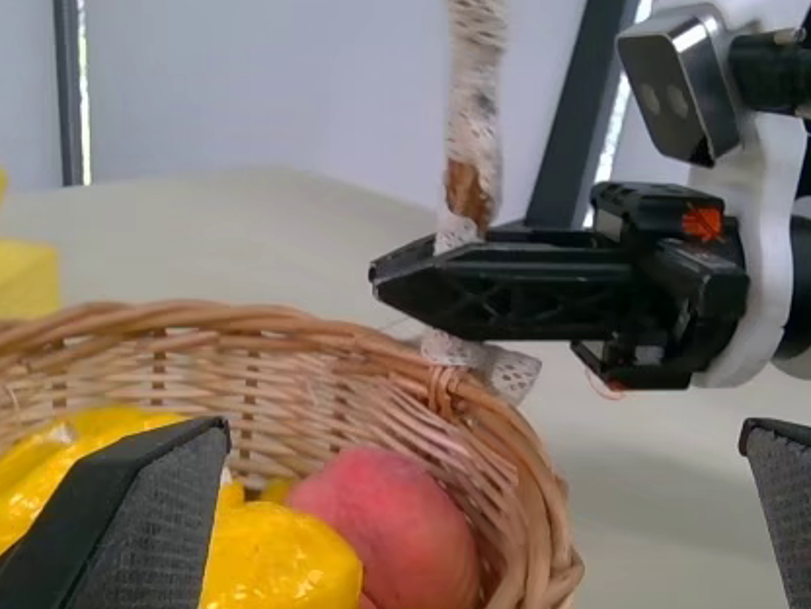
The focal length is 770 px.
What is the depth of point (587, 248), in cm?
22.7
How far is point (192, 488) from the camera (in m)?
0.090
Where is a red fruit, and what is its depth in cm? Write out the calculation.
Position in the image: (410, 535)
Endpoints: (365, 567), (449, 497)
Span in the image = sqrt((449 - 365)**2 + (567 - 497)**2) = 109 px
True span ~ 3.2 cm
Depth = focal length * true span / span in the image = 770 * 3.2 / 109 = 22.6 cm
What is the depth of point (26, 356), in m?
0.245
